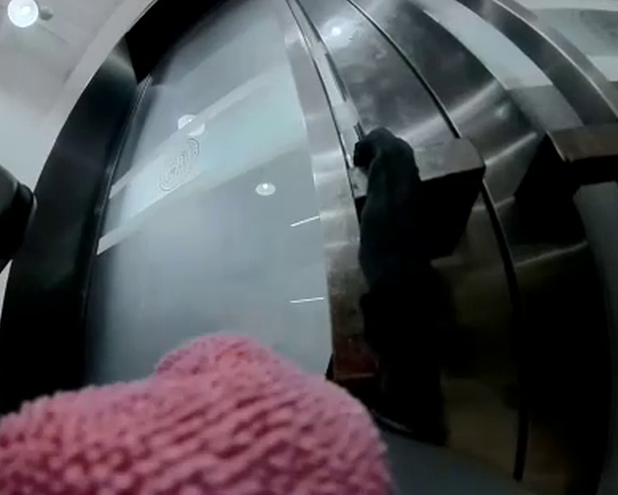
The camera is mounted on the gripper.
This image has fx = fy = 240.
Work out how far pixel (414, 113) is from the camera's viewpoint. -> around 10.1 in
Work out how far pixel (39, 223) is from the camera's viewpoint. -> around 16.7 in
Work out how far pixel (147, 80) is from the camera's viewpoint. -> around 32.9 in
Work out how far pixel (97, 295) is from the camera's viewpoint. -> around 18.0 in
Work out how far pixel (239, 91) is from the camera's viewpoint. -> around 17.0 in
